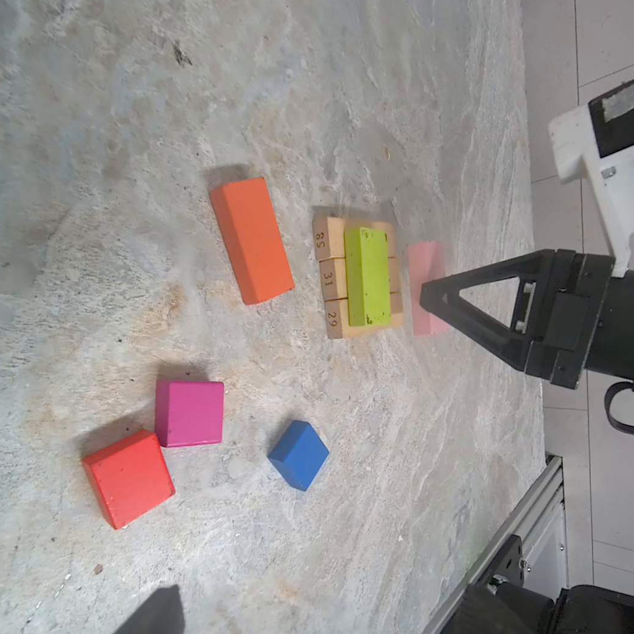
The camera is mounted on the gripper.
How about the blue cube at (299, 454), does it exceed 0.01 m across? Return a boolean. true
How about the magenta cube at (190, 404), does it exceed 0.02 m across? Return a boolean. true
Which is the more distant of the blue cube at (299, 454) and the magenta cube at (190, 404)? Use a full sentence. Between the blue cube at (299, 454) and the magenta cube at (190, 404), the object deeper in the scene is the blue cube.
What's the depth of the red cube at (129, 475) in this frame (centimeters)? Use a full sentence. In this image, the depth of the red cube at (129, 475) is roughly 18.0 cm.
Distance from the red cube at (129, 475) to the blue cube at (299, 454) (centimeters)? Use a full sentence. Going straight from the blue cube at (299, 454) to the red cube at (129, 475) covers 10.1 cm.
